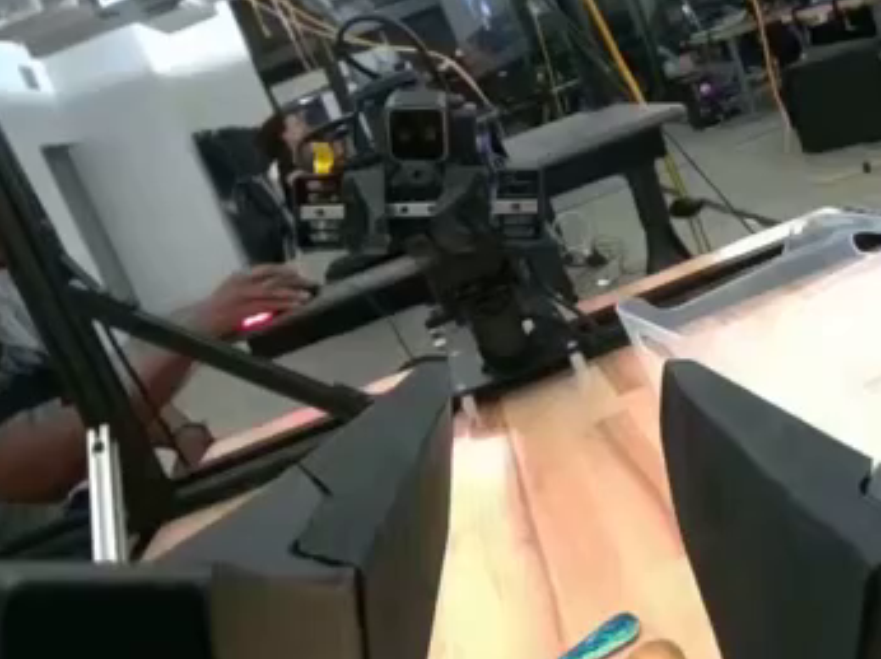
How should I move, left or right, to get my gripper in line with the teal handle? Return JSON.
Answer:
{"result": "right"}
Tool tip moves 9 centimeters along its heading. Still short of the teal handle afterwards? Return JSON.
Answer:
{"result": true}
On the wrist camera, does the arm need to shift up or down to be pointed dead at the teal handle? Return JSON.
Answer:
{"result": "down"}
